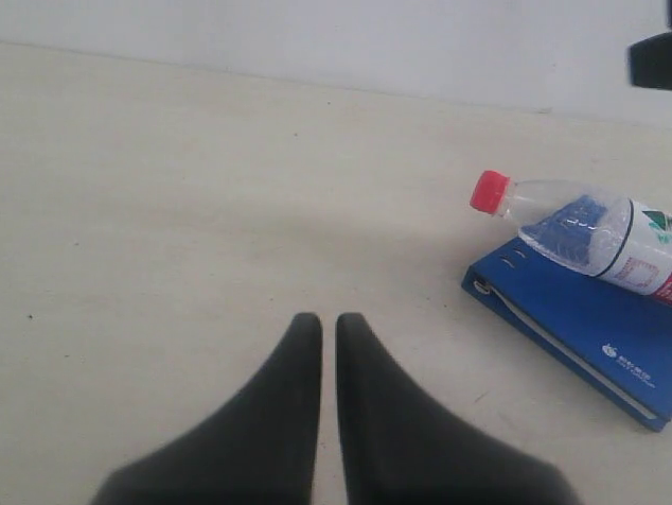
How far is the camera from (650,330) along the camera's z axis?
0.34 meters

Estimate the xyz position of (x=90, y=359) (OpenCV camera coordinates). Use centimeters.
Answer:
(-13.4, 5.8, 28.9)

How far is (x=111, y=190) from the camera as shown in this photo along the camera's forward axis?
40.6cm

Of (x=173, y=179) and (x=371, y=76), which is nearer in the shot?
(x=173, y=179)

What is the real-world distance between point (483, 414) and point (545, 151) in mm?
371

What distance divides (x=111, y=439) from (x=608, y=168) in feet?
1.75

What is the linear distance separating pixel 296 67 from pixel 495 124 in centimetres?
24.6

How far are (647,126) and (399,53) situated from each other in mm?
328

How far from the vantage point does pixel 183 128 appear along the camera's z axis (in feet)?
1.63

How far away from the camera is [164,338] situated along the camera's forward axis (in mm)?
307

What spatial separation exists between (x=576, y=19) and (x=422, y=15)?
0.17m

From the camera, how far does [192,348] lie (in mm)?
304

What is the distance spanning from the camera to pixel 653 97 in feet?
2.05

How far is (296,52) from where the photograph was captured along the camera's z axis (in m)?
0.61

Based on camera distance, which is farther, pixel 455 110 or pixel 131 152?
pixel 455 110

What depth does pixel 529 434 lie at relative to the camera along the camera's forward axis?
0.964ft

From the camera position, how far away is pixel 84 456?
24.9 cm

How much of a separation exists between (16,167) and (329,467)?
0.34m

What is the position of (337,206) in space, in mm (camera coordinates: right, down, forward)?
(1, -39, 435)

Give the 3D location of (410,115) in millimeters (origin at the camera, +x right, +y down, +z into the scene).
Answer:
(86, -159, 598)

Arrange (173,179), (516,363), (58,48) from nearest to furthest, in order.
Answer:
(516,363), (173,179), (58,48)

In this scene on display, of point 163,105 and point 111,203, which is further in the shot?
point 163,105

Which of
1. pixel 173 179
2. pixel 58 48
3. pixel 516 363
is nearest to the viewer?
pixel 516 363
